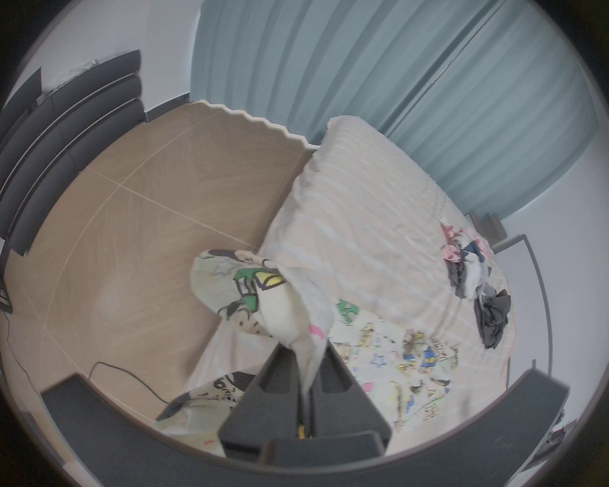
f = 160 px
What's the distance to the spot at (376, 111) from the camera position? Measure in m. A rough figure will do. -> about 0.90 metres
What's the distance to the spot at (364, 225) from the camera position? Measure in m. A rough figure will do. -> about 0.38 metres
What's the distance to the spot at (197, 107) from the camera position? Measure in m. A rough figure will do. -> about 1.00 metres
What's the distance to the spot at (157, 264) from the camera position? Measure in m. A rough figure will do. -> about 0.50 metres
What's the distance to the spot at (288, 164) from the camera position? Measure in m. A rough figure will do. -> about 1.04 metres
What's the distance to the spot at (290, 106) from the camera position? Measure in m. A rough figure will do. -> about 1.03 metres
